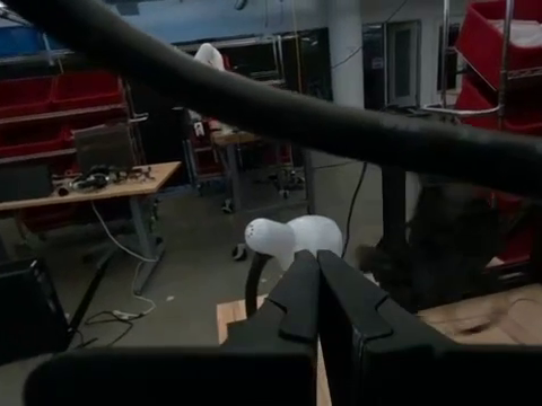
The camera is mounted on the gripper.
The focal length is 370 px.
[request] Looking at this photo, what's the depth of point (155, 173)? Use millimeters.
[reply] That's 2770 millimeters.
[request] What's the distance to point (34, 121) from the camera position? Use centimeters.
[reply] Maybe 327.2 centimeters.
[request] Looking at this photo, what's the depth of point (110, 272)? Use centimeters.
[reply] Point (110, 272) sits about 304.1 centimeters away.
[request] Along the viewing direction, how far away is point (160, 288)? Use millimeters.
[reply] 2715 millimeters from the camera.
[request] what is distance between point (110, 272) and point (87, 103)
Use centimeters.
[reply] Around 152.7 centimeters, point to point.
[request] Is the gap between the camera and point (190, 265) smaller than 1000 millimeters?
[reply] no
